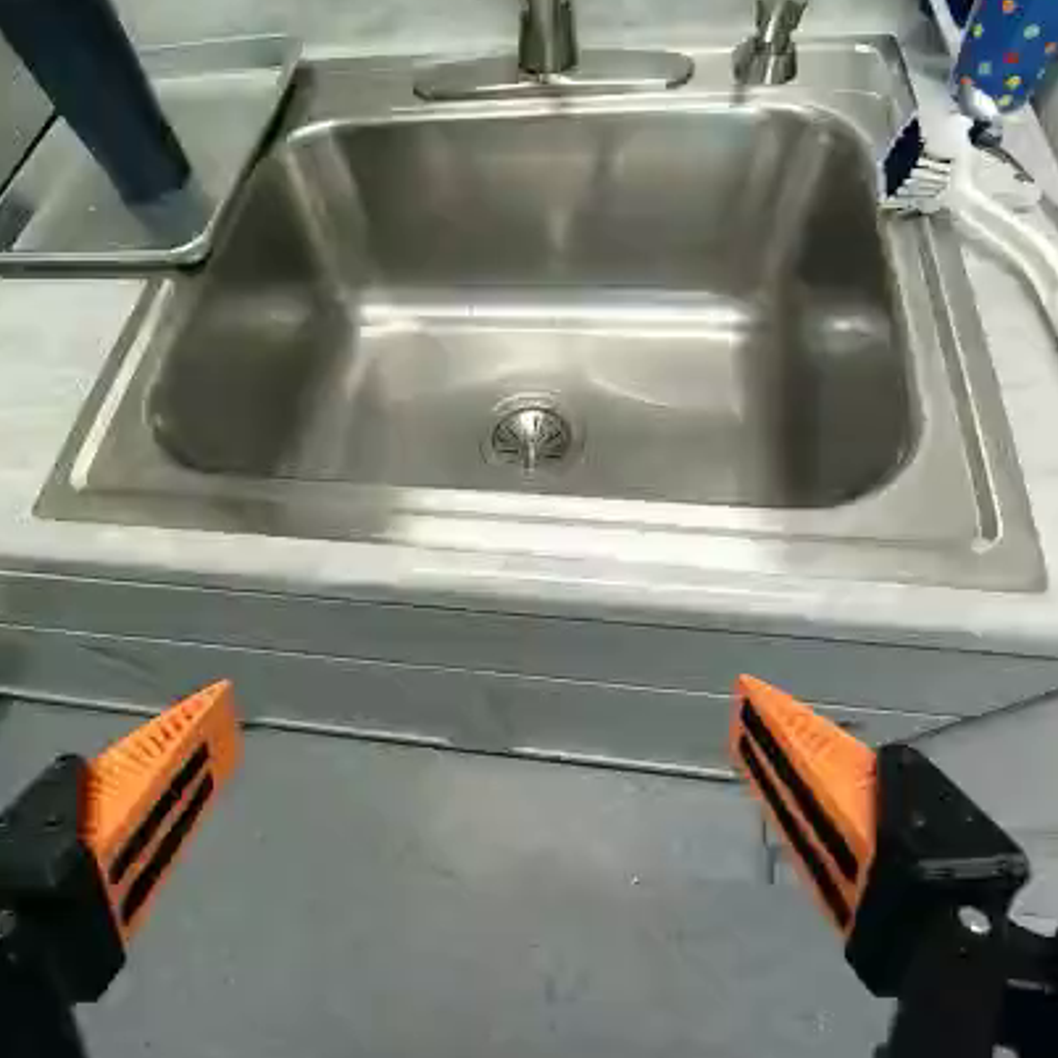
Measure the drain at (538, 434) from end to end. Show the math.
Actual size ≈ 9.1 cm
Edge pixels: (490, 434), (575, 434)
Size in the image = 575 - 490 = 85 px
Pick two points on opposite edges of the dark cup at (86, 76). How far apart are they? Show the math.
Actual size ≈ 7.3 cm
Edge pixels: (49, 95), (134, 53)
Size in the image = √((134 - 49)² + (95 - 53)²) = 95 px
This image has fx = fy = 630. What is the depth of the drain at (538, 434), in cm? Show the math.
Distance = focal length × actual size / size in the image = 630 × 9.1 / 85 = 67.4 cm
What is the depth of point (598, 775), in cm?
112.9
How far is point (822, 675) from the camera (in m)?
0.440
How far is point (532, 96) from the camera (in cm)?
57.5
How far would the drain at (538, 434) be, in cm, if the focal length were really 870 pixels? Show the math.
Distance = focal length × actual size / size in the image = 870 × 9.1 / 85 = 93.1 cm
